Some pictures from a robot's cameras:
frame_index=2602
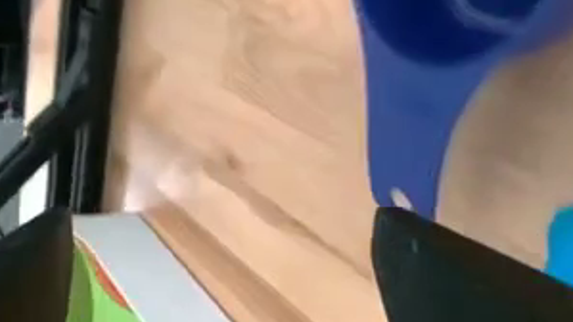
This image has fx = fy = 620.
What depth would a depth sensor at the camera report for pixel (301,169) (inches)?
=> 12.9 inches
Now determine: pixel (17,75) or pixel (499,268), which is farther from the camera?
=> pixel (17,75)
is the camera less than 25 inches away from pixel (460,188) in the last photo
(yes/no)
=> yes
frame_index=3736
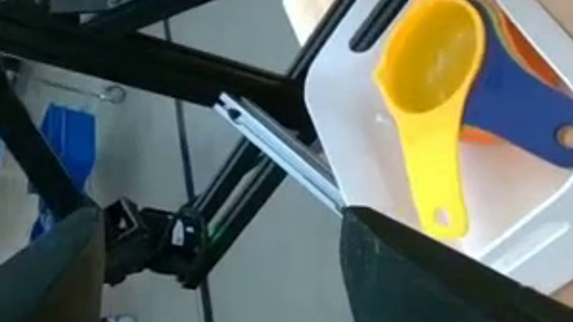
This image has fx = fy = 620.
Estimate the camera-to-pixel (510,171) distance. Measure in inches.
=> 15.4 inches
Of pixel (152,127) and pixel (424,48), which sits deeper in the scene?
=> pixel (152,127)
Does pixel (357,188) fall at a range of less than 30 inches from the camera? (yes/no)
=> yes
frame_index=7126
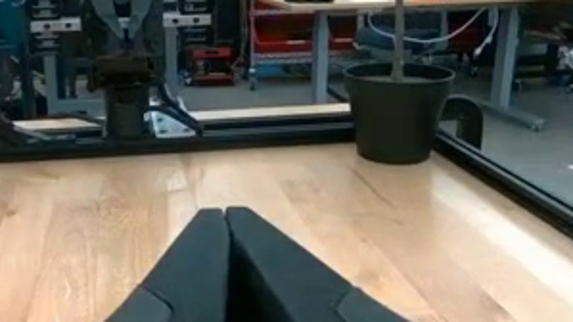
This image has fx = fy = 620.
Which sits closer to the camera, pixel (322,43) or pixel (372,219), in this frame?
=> pixel (372,219)
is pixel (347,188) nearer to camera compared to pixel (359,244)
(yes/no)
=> no
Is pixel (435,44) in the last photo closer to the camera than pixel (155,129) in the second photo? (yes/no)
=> no
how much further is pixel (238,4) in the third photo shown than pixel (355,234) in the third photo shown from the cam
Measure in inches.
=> 155.7 inches
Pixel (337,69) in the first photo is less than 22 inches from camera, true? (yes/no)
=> yes
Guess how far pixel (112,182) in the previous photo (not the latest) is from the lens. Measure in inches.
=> 141.1 inches
